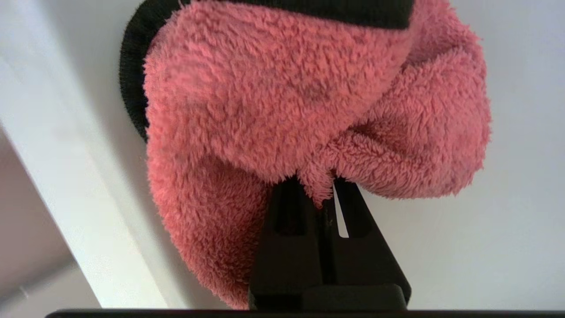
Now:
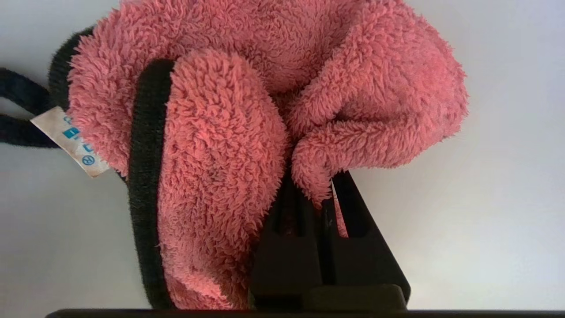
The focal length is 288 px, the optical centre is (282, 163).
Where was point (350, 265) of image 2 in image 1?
on the gripper
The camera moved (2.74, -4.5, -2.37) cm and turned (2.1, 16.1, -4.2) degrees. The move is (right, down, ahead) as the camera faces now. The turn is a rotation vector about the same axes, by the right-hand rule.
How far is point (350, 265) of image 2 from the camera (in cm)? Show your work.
Same point in image 1: it moves with the camera, so can't triangulate
Depth by eye ≈ 7.4 cm
